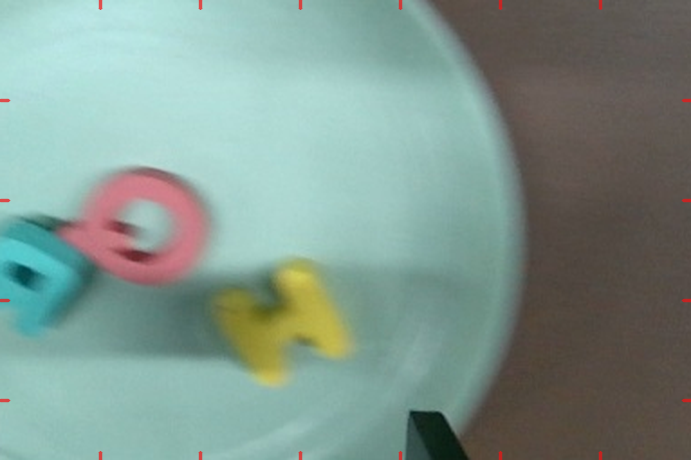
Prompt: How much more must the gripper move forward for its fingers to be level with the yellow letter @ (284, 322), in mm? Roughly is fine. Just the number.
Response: 35

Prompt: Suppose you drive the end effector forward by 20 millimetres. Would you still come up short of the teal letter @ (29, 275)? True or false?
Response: true

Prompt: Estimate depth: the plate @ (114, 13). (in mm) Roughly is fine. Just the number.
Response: 177

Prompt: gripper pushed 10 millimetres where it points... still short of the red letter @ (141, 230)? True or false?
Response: true

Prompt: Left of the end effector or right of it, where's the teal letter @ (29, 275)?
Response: left

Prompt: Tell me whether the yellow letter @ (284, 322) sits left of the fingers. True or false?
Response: false

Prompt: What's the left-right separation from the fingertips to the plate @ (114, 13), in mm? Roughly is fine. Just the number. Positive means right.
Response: -23

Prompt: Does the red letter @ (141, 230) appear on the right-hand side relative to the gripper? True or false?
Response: false

